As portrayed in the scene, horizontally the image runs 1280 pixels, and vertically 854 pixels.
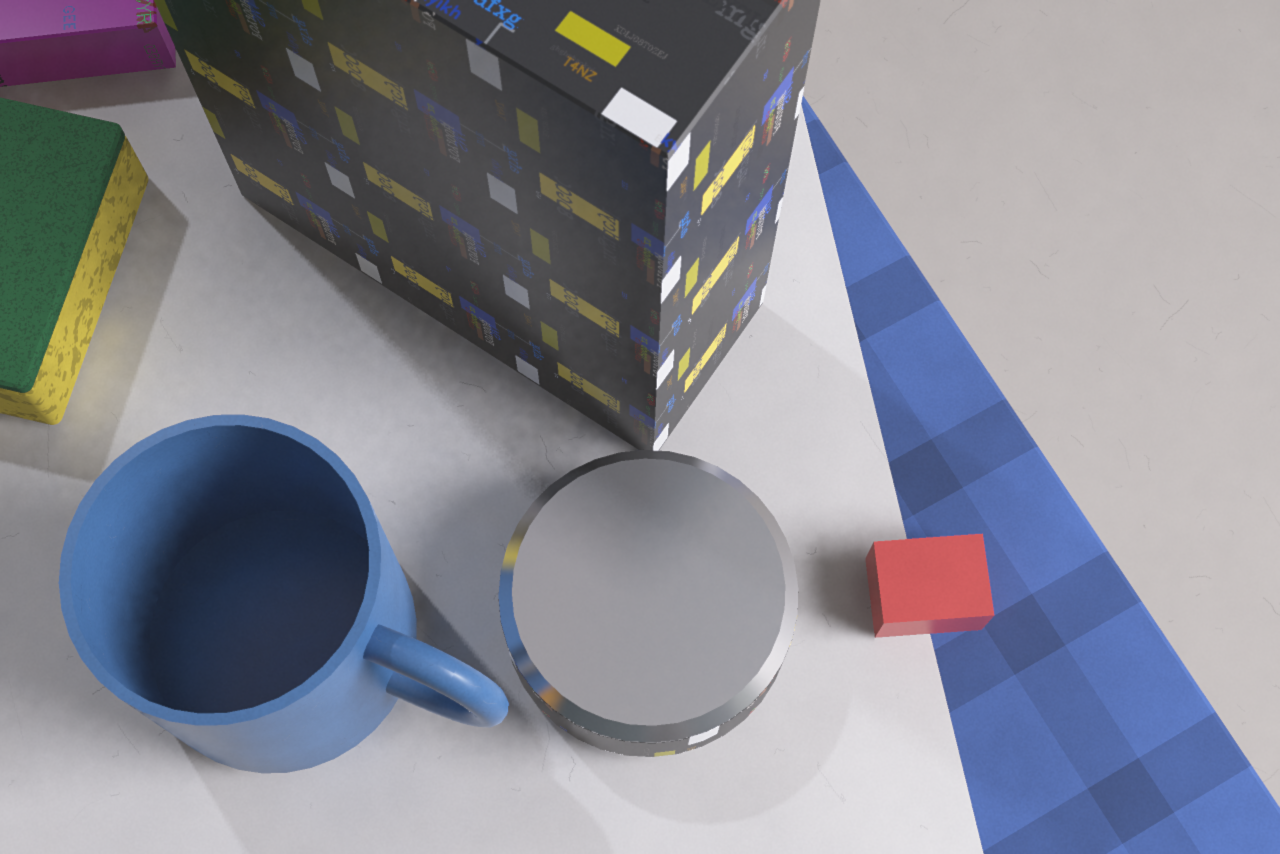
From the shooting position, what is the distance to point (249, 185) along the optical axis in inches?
22.21

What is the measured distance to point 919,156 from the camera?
4.940ft

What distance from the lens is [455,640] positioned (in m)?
0.53

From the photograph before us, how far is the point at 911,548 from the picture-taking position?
1.718 ft

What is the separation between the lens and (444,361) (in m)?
0.56

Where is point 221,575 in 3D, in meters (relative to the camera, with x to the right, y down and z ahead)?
(-0.125, 0.044, 0.535)

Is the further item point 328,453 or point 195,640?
point 195,640

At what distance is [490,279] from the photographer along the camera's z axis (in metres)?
0.50

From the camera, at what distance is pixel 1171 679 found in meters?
0.53

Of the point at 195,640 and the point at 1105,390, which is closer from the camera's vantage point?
the point at 195,640

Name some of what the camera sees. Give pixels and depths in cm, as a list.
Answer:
- can [648, 602]: 50.2 cm
- mug [251, 598]: 53.3 cm

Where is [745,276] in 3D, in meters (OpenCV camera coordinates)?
(0.030, -0.043, 0.515)

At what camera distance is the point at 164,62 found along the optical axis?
1.937 feet

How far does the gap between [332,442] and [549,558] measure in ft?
0.30

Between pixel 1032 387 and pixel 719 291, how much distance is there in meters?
0.99

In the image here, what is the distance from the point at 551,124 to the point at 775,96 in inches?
2.44

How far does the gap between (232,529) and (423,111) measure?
0.17 m

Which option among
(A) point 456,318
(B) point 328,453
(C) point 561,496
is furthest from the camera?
(A) point 456,318
